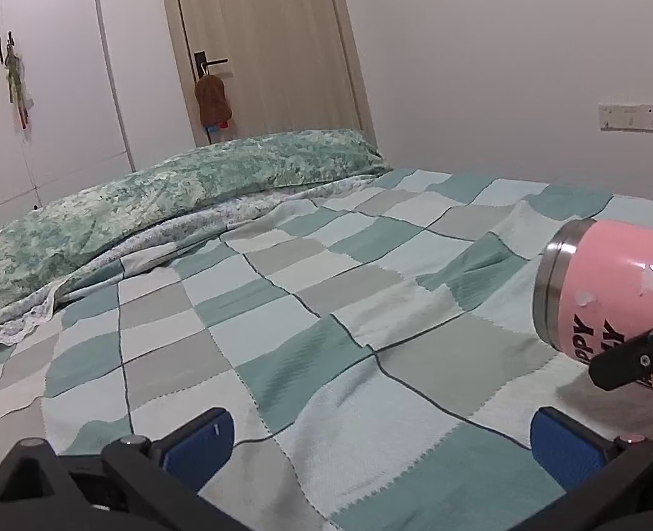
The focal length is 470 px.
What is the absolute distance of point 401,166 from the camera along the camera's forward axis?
7.798 feet

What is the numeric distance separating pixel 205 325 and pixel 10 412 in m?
0.250

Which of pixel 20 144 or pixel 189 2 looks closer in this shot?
pixel 20 144

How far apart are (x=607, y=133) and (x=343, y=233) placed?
1.208 metres

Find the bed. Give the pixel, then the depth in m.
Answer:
(323, 317), 0.430 m

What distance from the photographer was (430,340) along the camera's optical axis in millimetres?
352

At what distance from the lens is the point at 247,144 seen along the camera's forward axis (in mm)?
1064

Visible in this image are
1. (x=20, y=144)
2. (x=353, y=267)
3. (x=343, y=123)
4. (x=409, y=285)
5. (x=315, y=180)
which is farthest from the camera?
(x=343, y=123)

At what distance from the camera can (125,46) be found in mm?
1749

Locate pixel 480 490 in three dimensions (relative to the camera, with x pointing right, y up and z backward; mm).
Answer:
(74, -111, -203)

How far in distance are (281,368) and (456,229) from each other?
30.2 centimetres

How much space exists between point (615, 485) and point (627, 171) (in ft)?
5.358

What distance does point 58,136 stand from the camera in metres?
1.689

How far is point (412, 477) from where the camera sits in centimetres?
22.7

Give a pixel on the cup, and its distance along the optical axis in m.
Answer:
(636,310), 0.177 m

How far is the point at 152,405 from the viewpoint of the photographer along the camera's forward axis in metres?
0.357

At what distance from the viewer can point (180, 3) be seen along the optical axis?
5.976ft

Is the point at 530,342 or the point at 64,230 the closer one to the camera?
the point at 530,342

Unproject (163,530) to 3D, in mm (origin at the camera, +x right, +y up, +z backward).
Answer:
(-26, -39, -60)
